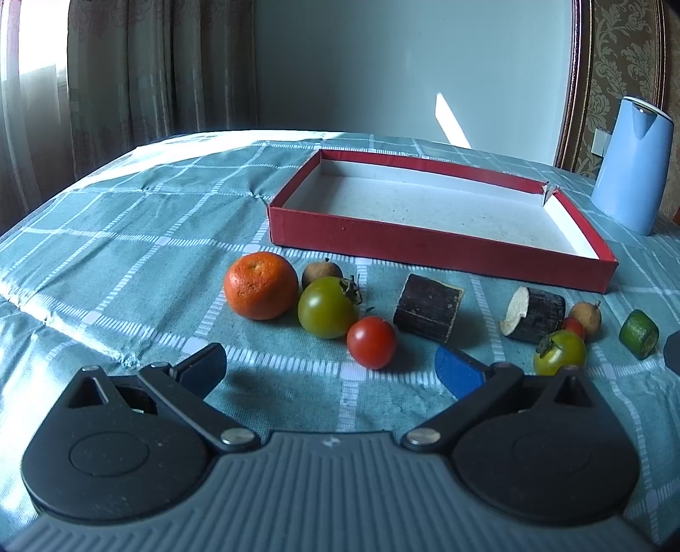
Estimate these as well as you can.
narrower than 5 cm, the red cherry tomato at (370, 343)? Yes.
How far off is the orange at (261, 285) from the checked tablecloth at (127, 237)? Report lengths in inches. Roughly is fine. 7 in.
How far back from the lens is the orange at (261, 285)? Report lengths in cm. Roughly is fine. 17 cm.
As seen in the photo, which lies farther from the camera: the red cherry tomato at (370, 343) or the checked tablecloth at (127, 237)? The checked tablecloth.
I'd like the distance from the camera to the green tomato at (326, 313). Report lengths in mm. 161 mm.
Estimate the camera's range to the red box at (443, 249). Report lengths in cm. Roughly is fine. 22 cm.
